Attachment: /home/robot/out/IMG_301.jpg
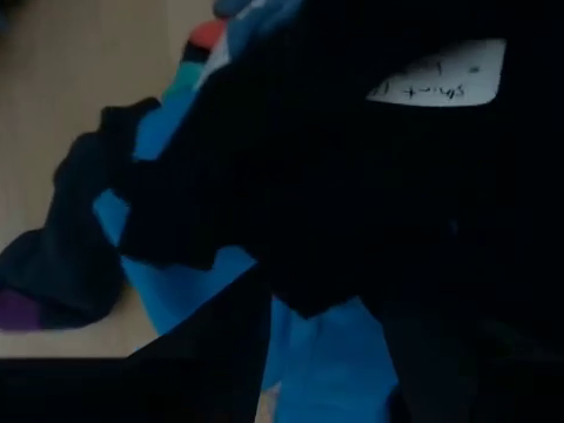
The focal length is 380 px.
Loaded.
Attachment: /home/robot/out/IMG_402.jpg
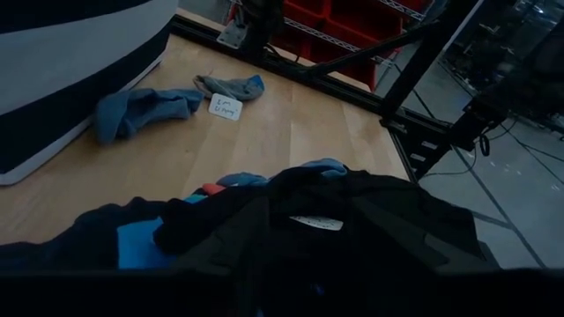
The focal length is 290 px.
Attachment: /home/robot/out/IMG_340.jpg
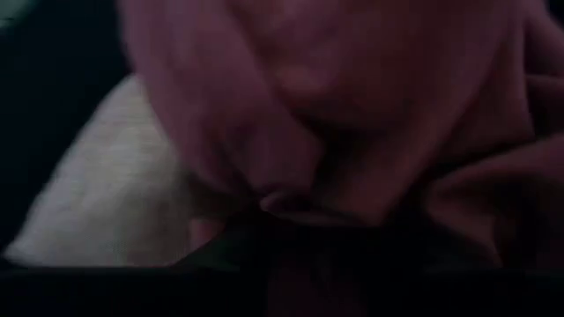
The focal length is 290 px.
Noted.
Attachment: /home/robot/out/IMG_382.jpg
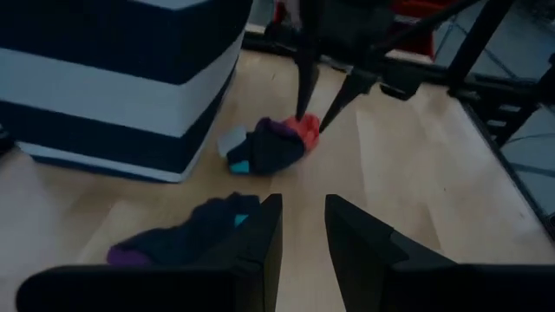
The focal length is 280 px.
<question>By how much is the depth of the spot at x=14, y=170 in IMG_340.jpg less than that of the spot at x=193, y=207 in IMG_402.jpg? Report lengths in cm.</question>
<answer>5.3 centimetres</answer>
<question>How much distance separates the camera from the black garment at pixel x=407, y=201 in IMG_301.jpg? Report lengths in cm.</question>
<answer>10.8 centimetres</answer>
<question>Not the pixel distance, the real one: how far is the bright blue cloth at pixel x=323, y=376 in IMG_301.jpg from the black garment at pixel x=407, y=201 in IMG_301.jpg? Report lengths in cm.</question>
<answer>6.3 centimetres</answer>
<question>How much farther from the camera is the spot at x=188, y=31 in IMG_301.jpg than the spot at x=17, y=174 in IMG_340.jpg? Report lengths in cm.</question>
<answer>9.8 centimetres</answer>
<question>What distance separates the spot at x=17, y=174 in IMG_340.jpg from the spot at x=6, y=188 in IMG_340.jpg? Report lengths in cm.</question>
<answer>0.8 centimetres</answer>
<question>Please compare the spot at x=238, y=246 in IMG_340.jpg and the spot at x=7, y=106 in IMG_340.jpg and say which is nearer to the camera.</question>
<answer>the spot at x=238, y=246 in IMG_340.jpg</answer>
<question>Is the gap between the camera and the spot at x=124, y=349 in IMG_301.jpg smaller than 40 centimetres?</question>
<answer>yes</answer>
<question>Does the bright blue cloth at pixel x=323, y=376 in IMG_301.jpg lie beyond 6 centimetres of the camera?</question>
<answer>yes</answer>
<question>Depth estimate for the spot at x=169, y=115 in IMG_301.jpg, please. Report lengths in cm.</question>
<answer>15.4 centimetres</answer>
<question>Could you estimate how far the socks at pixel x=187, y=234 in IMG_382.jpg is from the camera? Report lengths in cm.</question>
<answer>28.3 centimetres</answer>
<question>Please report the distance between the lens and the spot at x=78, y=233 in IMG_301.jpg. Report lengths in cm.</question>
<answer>20.8 centimetres</answer>
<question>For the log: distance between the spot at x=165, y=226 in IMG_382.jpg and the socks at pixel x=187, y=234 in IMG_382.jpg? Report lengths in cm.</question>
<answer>4.3 centimetres</answer>
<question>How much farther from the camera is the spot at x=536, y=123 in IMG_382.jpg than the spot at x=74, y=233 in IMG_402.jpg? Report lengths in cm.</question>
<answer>210.4 centimetres</answer>
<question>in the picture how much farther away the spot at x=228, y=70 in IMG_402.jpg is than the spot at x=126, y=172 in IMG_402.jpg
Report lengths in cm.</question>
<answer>27.6 centimetres</answer>
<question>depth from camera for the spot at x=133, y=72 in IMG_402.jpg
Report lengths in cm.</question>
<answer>39.0 centimetres</answer>
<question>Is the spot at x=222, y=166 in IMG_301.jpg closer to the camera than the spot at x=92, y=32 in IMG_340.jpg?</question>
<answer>yes</answer>
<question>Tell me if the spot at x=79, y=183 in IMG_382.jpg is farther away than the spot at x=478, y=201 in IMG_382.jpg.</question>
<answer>no</answer>
